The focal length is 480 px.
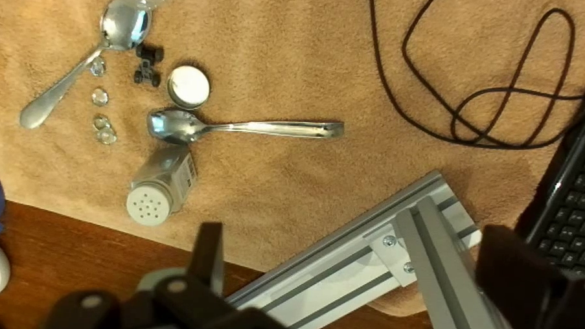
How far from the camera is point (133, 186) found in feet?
1.401

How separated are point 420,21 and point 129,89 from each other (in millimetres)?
291

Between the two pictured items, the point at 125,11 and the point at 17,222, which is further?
the point at 17,222

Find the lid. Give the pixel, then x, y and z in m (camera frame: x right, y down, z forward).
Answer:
(189, 86), at (-0.105, -0.079, 0.480)

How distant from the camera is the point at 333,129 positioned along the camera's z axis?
0.492 metres

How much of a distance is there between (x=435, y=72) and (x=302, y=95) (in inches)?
5.09

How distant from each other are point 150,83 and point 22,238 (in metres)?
0.267

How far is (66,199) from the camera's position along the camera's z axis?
531 mm

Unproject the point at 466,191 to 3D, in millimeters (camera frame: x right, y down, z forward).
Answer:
(185, 29, 522)

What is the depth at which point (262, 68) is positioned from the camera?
0.472 m

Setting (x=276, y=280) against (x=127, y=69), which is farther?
(x=276, y=280)

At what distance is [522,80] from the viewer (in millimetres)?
477

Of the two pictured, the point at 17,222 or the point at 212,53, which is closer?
the point at 212,53

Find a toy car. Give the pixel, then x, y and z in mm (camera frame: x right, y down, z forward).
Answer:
(147, 65), at (-142, -97, 462)

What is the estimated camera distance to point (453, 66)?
0.474 m

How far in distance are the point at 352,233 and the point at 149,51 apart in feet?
0.923

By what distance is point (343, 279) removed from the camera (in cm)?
52.5

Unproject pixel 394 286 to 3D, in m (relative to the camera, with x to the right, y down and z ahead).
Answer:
(0.112, 0.134, 0.523)

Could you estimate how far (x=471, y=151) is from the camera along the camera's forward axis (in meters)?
0.505
